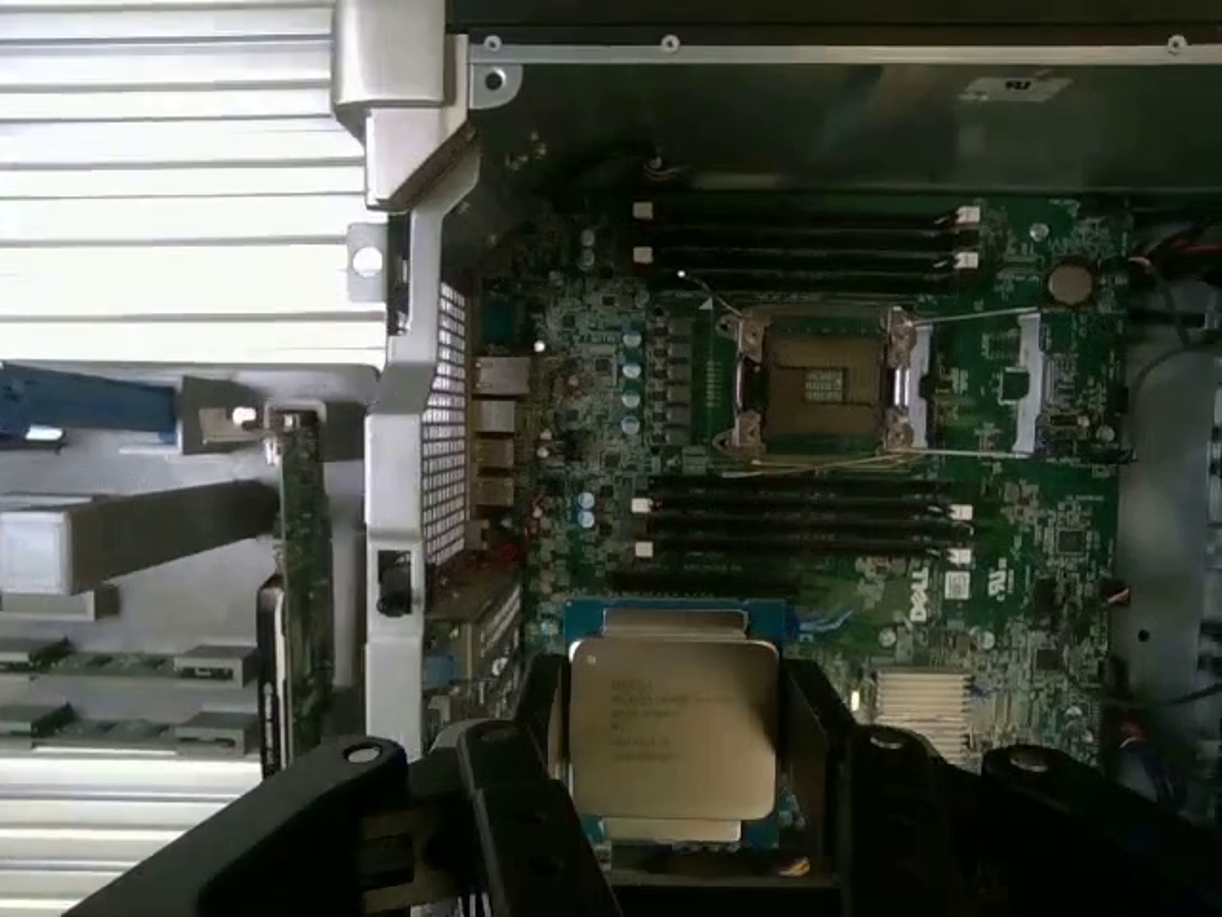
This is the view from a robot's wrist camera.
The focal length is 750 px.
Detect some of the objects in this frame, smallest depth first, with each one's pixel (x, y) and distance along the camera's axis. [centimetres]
- metal CPU socket: [684, 728], 13.2 cm
- blue plastic part: [438, 671], 23.8 cm
- blue plastic part: [29, 398], 26.9 cm
- green circuit board: [294, 623], 32.2 cm
- black RAM slot: [701, 209], 35.4 cm
- black RAM slot: [715, 234], 35.5 cm
- black RAM slot: [703, 262], 35.8 cm
- black RAM slot: [724, 281], 35.9 cm
- metal CPU socket: [831, 386], 36.1 cm
- black RAM slot: [877, 509], 36.2 cm
- silver heat sink: [934, 703], 36.2 cm
- black RAM slot: [686, 520], 36.3 cm
- black RAM slot: [665, 545], 36.5 cm
- green circuit board: [634, 381], 36.5 cm
- black RAM slot: [669, 484], 36.5 cm
- black RAM slot: [646, 581], 36.9 cm

